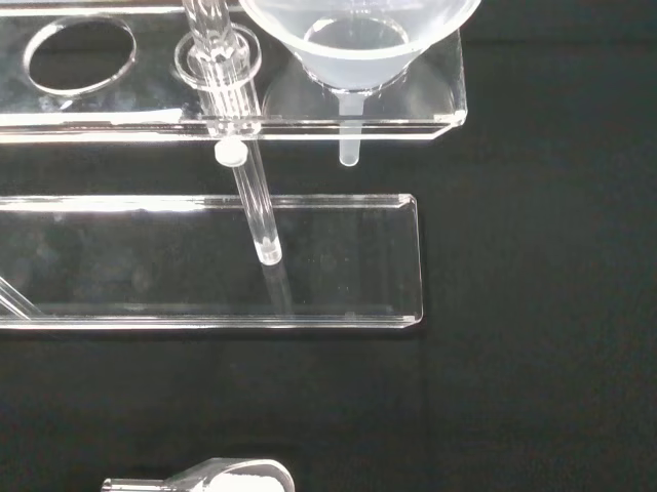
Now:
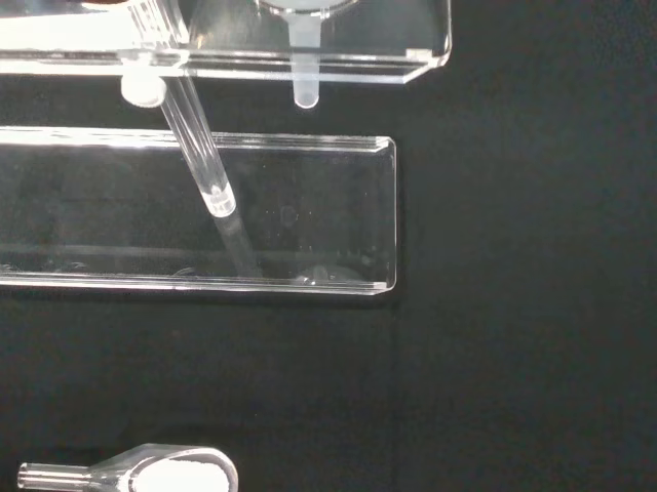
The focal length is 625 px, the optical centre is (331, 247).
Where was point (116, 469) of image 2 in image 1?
[189, 481]
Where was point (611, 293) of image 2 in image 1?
[611, 320]
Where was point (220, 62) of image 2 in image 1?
[285, 128]
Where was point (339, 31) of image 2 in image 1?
[376, 103]
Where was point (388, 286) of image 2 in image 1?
[416, 319]
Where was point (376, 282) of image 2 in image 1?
[405, 316]
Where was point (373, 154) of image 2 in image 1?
[397, 209]
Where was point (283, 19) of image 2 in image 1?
[336, 97]
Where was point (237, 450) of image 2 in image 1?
[290, 463]
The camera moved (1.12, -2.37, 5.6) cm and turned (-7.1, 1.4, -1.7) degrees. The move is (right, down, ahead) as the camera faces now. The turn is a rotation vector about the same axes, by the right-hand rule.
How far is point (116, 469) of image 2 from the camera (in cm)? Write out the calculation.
Same point in image 1: (189, 481)
Lens distortion: small
Corrected for the turn = (189, 481) rotated by (7.1, -1.4, 1.7) degrees = (173, 393)
Parallax in y = 393 - 469 = -76 px
Pixels from centre = 393 - 247 = 146 px
Depth = (focal length * move down - pixels from centre * move ahead) / parallax = (625 * (-2.37) - 146 * 5.6) / (-76) = (-1481.25 - 817.6) / (-76) = -2298.85 / (-76) = 30.2 cm
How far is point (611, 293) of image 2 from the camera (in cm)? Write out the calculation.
Same point in image 1: (611, 320)
Lens distortion: small
Corrected for the turn = (611, 320) rotated by (7.1, -1.4, 1.7) degrees = (590, 250)
Parallax in y = 250 - 293 = -43 px
Pixels from centre = 250 - 247 = 3 px
Depth = (focal length * move down - pixels from centre * move ahead) / parallax = (625 * (-2.37) - 3 * 5.6) / (-43) = (-1481.25 - 16.8) / (-43) = -1498.05 / (-43) = 34.8 cm
